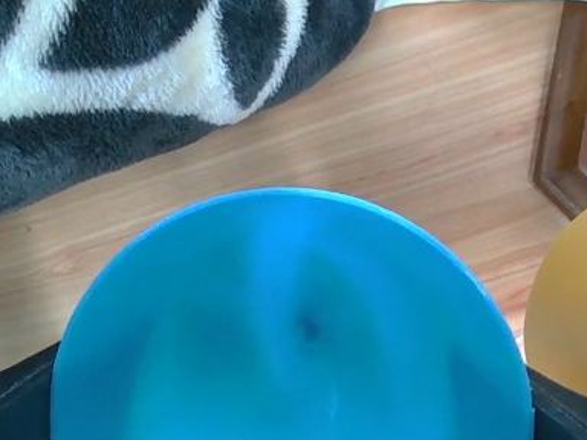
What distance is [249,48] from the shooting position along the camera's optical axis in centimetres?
17.3

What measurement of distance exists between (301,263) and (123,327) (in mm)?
36

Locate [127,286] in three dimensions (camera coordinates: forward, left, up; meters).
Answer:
(0.107, 0.030, -0.012)

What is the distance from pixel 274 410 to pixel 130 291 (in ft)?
0.129

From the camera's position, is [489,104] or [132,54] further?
[489,104]

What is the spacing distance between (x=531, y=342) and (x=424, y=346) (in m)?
0.064

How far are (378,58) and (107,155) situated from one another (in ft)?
0.467

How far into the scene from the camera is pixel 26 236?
274 mm

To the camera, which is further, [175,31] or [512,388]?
[175,31]

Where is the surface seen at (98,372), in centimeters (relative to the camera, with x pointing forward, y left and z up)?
(10.8, 3.6, -2.8)

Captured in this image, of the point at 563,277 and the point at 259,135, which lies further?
the point at 259,135

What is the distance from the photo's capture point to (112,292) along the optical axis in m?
0.106

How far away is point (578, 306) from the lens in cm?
13.6

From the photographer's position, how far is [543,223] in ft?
0.856

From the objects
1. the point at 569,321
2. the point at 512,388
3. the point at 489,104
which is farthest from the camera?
the point at 489,104

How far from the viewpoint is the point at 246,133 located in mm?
270

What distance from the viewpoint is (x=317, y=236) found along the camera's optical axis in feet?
0.362

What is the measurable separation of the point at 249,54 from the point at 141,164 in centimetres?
11.5

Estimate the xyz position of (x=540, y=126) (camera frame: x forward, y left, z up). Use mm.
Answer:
(263, -107, 40)

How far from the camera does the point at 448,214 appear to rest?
263 mm

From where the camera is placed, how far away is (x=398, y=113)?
26.7 cm

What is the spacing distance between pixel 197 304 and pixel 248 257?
0.046 feet

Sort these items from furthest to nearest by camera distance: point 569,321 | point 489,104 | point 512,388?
point 489,104 > point 569,321 > point 512,388
